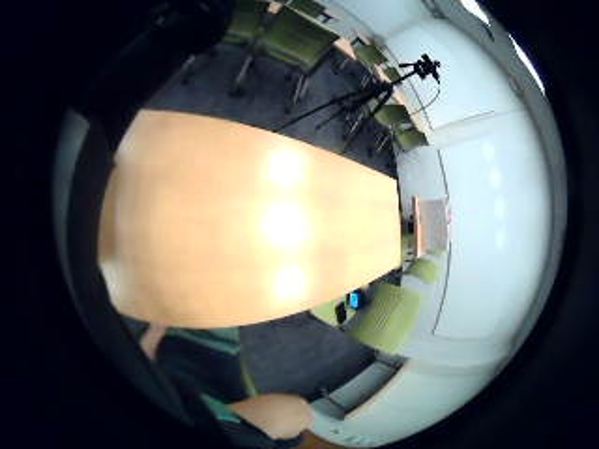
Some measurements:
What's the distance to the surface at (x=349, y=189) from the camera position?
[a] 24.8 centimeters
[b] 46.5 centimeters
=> b
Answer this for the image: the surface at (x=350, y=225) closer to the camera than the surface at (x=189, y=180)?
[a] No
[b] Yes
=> a
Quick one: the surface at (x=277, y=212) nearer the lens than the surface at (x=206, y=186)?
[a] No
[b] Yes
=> a
